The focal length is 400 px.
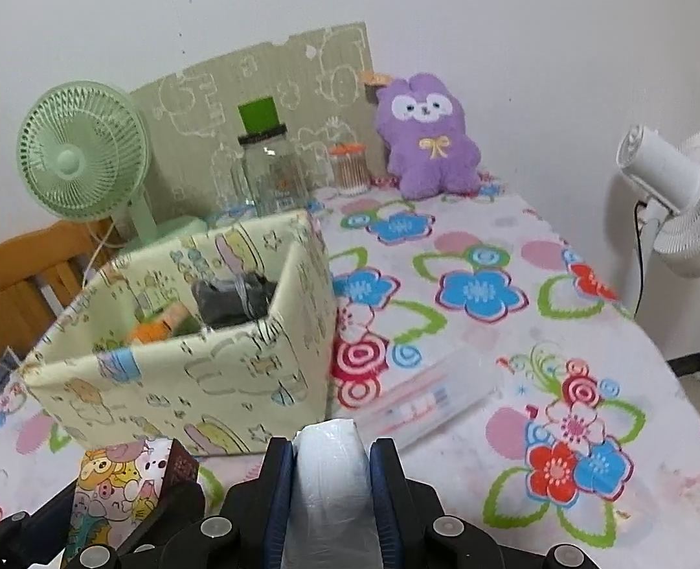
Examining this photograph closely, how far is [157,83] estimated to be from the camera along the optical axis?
22.97 inches

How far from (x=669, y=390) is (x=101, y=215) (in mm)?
676

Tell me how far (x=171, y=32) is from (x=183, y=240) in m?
0.492

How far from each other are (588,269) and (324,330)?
264mm

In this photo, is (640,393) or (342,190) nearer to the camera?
(640,393)

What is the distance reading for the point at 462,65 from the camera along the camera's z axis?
58.8 cm

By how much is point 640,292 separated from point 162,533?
810 millimetres

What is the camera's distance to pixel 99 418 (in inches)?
8.24

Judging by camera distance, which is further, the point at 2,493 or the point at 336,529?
the point at 2,493

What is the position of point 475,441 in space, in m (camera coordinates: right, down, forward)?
(0.074, 0.088, 0.210)

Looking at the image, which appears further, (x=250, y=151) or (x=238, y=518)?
(x=250, y=151)

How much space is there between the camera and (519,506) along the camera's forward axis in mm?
168

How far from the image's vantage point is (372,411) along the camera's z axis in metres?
0.218

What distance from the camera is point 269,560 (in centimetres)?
6.5

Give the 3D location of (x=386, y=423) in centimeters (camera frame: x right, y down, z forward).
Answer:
(2.0, 7.5, 20.7)

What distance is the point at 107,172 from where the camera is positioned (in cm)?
45.3

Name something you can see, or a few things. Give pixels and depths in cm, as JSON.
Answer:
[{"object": "table", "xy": [625, 359], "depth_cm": 23.4}, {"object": "white wrapped roll", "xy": [337, 514], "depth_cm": 9.5}]

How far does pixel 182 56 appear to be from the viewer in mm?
565
